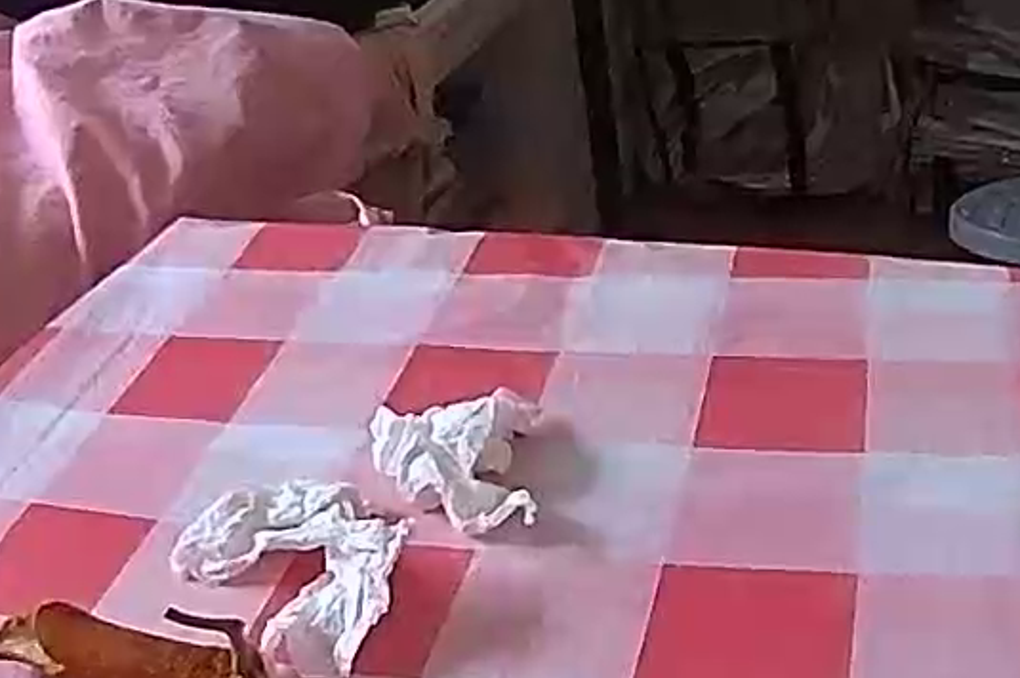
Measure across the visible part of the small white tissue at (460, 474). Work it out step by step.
True size ~ 4.2 cm
Edges: (450, 404), (470, 534)
Size in pixels = sqrt((470 - 450)**2 + (534 - 404)**2) = 132 px
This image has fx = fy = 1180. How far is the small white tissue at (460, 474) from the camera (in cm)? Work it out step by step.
Distance from the camera = focal length * true size / size in pixels = 1180 * 4.2 / 132 = 37.5 cm
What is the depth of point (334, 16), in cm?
88.4
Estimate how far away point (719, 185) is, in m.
1.481
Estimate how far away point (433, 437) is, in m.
0.376
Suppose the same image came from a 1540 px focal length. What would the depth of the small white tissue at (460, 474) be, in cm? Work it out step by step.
Distance from the camera = focal length * true size / size in pixels = 1540 * 4.2 / 132 = 49.0 cm
